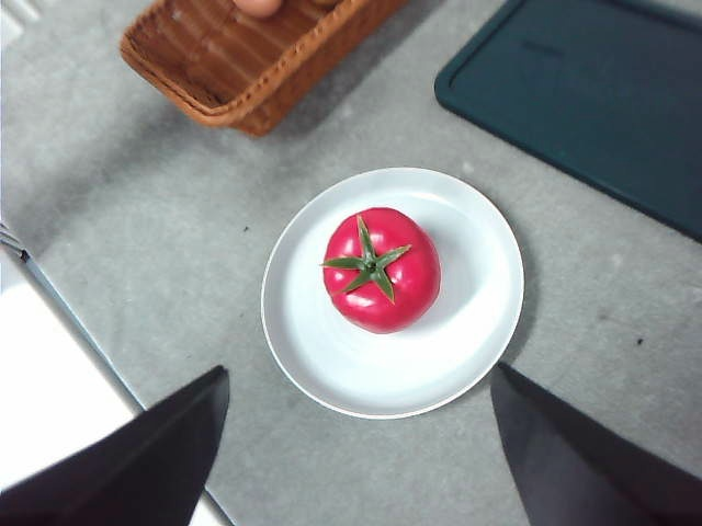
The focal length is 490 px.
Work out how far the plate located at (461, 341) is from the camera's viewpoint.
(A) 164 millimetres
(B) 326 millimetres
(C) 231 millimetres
(B)
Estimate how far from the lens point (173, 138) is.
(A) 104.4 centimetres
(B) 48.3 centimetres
(B)
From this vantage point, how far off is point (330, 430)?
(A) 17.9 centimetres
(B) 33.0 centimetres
(B)
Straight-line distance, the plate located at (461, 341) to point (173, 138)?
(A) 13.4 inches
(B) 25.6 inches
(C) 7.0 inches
(A)
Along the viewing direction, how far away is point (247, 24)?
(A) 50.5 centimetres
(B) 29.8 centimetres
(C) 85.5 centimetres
(A)
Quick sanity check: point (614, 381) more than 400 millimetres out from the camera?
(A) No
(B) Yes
(A)
